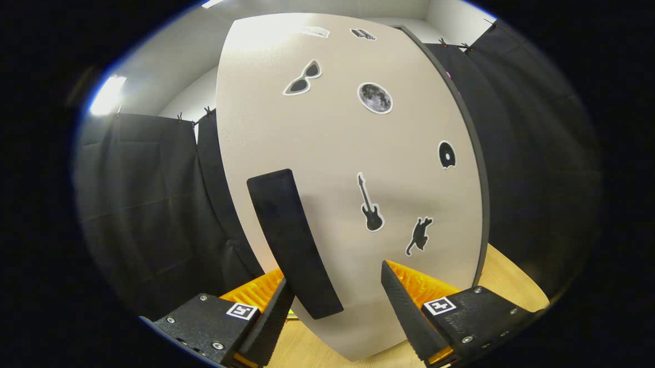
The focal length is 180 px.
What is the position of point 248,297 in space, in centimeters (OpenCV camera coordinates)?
(-5.1, 7.9, 8.3)

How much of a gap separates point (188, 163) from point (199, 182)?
0.179 metres

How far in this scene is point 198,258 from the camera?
0.738m

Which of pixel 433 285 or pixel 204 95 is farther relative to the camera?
pixel 204 95

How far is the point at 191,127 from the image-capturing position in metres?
1.046

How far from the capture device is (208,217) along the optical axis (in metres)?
0.939

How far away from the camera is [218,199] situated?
99.0 cm

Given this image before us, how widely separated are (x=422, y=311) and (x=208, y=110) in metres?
1.538

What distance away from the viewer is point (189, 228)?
2.583 feet

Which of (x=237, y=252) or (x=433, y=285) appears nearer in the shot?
(x=433, y=285)

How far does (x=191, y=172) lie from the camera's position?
962 millimetres

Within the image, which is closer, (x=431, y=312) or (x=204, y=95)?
(x=431, y=312)

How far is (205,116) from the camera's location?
1.048 m

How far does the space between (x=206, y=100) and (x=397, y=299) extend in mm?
1677

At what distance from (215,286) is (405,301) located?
110.2 centimetres

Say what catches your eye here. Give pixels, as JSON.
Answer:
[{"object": "shoe cabinet door", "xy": [339, 177]}]

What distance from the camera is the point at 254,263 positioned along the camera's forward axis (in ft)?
3.009

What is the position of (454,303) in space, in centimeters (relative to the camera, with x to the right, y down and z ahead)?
(6.3, 6.9, 5.4)
